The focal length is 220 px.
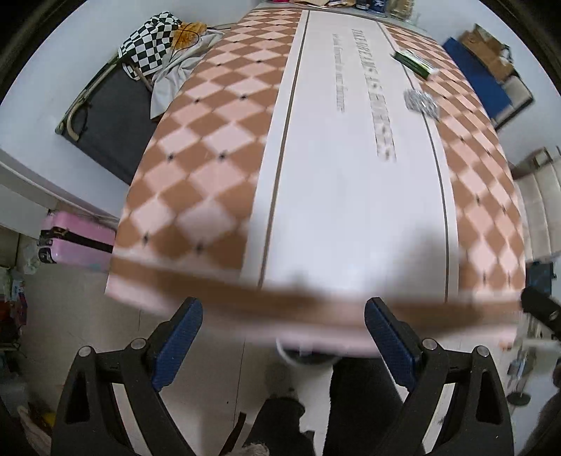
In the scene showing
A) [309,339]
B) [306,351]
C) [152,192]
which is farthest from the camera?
[306,351]

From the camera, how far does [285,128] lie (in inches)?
9.85

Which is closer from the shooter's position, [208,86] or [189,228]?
[189,228]

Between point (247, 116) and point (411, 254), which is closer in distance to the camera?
point (411, 254)

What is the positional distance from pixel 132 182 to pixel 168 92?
694 millimetres

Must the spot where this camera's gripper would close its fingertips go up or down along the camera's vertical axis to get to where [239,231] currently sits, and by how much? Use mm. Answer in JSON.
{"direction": "up", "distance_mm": 40}

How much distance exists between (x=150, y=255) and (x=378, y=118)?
1.162ft

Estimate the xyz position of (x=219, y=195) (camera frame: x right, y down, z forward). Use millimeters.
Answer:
(-70, -46, 231)

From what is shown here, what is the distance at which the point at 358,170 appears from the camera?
0.233 metres

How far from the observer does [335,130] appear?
247 millimetres

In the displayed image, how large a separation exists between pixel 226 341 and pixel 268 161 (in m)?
0.851

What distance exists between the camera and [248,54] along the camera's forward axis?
0.998 ft

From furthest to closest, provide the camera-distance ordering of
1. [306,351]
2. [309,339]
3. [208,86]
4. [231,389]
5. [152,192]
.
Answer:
[231,389], [306,351], [208,86], [152,192], [309,339]

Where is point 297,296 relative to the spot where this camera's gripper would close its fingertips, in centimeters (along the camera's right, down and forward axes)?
(1.6, 2.4, 7.3)

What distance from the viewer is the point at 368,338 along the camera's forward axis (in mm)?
191

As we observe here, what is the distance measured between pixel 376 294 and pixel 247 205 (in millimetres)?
166

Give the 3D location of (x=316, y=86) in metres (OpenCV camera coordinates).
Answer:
(0.054, -0.232, 0.269)

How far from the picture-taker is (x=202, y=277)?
211 millimetres

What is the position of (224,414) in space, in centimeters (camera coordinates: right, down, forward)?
(-28.3, 88.0, 75.0)

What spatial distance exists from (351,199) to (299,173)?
65 mm

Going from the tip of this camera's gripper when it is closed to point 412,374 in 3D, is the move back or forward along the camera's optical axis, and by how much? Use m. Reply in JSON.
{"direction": "back", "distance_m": 0.075}

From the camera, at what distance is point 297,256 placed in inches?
8.40

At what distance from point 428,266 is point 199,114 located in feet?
1.211

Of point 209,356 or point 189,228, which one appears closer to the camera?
point 189,228

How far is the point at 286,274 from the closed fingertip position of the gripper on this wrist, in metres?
0.079

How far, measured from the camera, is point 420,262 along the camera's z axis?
0.204 meters

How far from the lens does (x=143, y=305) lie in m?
0.207
